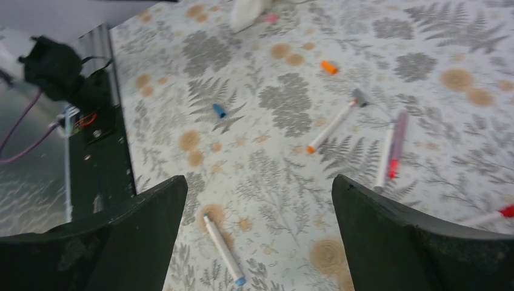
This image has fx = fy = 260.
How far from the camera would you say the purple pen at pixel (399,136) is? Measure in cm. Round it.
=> 35 cm.
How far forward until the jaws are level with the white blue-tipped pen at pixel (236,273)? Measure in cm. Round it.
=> 1 cm.
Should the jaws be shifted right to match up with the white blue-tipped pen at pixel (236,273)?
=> No.
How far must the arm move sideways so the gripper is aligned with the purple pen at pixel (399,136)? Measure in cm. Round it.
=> 19 cm right.
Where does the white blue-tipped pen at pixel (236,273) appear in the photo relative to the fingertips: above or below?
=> Below.
